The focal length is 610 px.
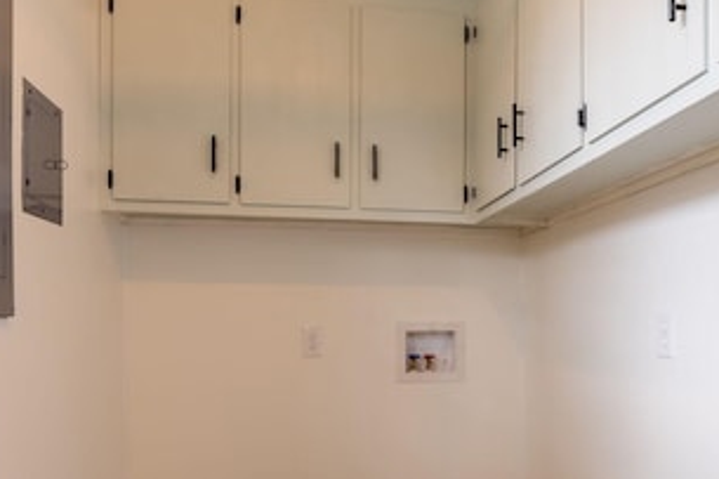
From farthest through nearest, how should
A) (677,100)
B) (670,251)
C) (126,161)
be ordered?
(126,161), (670,251), (677,100)

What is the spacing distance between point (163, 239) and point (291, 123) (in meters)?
0.72

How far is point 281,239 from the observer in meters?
2.70

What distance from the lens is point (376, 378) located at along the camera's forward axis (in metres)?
2.64

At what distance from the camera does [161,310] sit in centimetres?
262

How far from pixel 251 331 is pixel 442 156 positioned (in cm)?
108

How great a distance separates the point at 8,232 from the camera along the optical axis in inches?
63.2

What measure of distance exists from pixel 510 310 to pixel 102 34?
6.38 feet

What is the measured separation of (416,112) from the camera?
2564mm

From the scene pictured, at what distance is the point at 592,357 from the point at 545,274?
21.0 inches

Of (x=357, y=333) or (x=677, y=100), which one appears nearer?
(x=677, y=100)

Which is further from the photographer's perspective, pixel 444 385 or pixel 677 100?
pixel 444 385

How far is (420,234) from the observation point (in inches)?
108

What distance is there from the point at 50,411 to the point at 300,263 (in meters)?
1.15

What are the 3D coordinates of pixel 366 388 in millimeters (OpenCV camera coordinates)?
(39, 665, 2630)

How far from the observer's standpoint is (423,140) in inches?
101

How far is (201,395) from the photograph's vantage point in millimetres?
2578

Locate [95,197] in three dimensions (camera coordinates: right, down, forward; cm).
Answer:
(-93, -13, 235)

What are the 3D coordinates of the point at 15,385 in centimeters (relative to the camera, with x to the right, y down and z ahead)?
(-86, 38, 161)

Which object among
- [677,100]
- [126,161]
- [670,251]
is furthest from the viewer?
[126,161]

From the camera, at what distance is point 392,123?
8.35 feet

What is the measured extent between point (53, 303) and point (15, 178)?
400 millimetres
